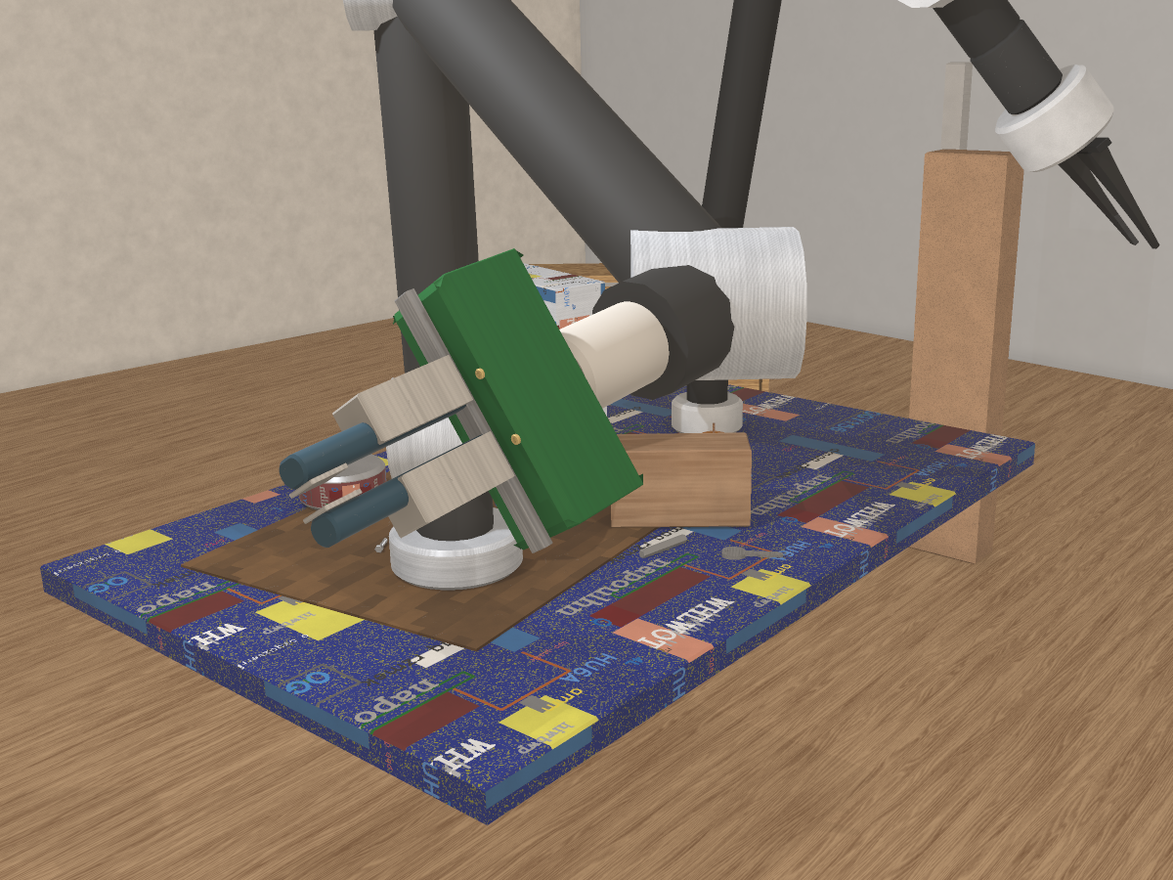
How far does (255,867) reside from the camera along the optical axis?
69.78 inches

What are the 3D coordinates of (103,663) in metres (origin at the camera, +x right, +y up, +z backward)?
(-0.908, -0.420, -2.367)

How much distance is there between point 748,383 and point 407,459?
2.09m

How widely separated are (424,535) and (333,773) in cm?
108.2

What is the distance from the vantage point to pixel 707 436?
3.812 ft

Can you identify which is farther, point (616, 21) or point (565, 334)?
point (616, 21)

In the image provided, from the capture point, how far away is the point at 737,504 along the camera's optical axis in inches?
44.83

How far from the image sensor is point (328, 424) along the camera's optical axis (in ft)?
12.46

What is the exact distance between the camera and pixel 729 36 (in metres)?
1.27

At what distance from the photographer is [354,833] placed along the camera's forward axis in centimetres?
184.4

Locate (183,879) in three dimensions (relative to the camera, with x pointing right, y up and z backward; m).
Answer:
(-0.560, -0.611, -1.751)

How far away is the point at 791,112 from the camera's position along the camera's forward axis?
4815 millimetres

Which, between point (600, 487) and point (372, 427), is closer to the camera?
point (372, 427)

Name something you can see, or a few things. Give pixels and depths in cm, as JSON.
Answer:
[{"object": "block", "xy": [687, 481], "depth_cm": 113.3}, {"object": "key", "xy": [742, 553], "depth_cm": 108.3}]

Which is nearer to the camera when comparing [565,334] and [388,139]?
[565,334]

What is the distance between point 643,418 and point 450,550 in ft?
1.66

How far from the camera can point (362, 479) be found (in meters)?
1.20

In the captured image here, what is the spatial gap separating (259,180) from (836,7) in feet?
7.24
